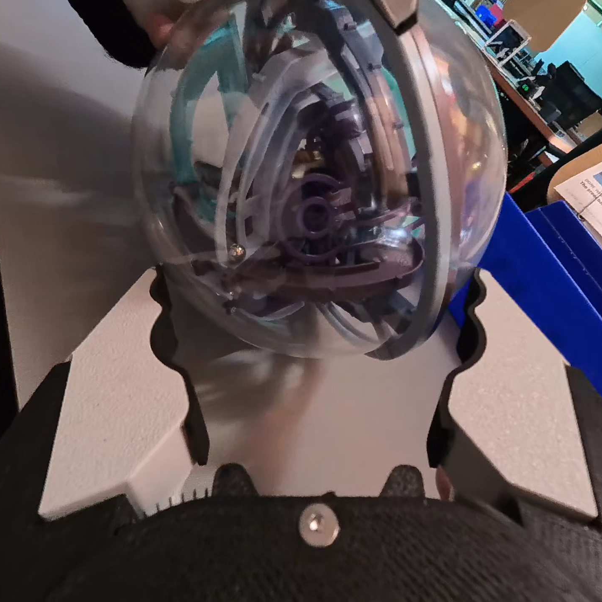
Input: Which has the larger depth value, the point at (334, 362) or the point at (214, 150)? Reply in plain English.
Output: Of the point at (334, 362) and the point at (214, 150), the camera is farther from the point at (334, 362).
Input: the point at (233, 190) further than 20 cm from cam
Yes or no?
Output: no
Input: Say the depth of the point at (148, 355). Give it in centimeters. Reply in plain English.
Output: Looking through the camera, the point at (148, 355) is about 8.6 cm away.
